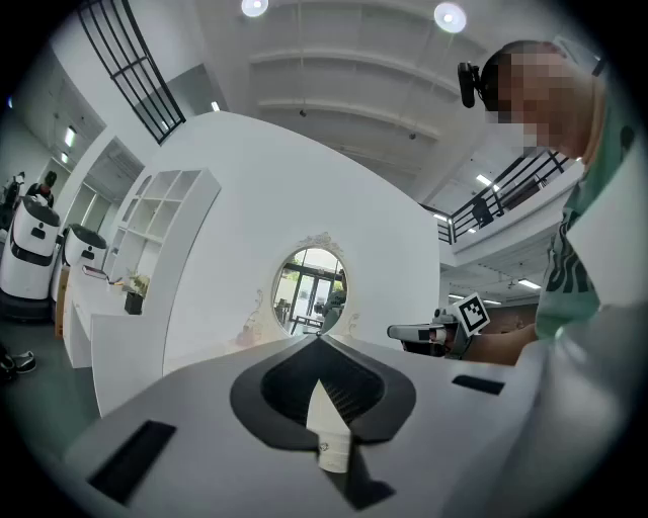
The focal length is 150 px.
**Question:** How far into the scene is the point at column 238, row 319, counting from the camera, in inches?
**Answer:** 32 inches.

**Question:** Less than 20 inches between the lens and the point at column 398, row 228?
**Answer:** No.

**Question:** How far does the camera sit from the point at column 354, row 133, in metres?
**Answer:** 3.66 metres.

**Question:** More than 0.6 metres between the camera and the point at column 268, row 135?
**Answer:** Yes.

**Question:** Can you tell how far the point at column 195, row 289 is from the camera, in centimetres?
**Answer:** 84 centimetres.

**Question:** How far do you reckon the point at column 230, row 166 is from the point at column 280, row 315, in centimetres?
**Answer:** 135 centimetres.

